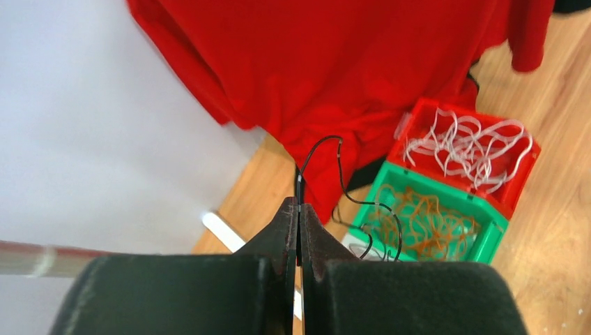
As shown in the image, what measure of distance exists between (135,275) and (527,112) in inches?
23.53

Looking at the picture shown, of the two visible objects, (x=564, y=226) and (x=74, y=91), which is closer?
(x=74, y=91)

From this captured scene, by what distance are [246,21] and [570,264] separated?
523 millimetres

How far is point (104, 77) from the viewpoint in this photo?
362 mm

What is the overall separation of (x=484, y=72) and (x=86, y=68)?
604mm

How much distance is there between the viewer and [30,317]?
0.404 metres

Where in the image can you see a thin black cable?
(300,183)

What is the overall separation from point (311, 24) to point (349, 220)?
310 mm

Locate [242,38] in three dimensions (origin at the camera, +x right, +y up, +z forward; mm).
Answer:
(-77, 173, 393)

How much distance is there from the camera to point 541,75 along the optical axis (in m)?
0.492

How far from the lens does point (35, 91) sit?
316mm

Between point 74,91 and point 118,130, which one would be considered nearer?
point 74,91

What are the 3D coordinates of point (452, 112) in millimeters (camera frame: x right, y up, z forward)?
(225, 86, 444)

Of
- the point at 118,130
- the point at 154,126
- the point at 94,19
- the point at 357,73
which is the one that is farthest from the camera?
the point at 357,73

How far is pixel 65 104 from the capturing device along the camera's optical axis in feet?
1.118

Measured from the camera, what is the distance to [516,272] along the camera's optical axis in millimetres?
409

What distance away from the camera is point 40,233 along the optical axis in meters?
0.373

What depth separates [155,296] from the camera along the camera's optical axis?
0.104 feet
